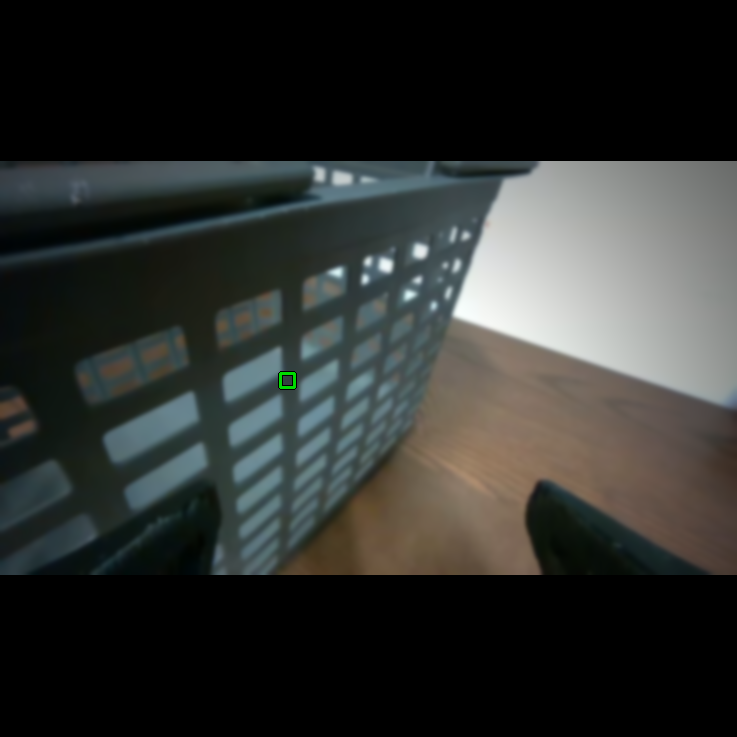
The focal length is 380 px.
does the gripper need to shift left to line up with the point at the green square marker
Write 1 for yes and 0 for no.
1
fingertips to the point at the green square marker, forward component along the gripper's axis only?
Around 5.9 cm
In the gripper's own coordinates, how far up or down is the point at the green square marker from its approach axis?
Up by 0.3 cm
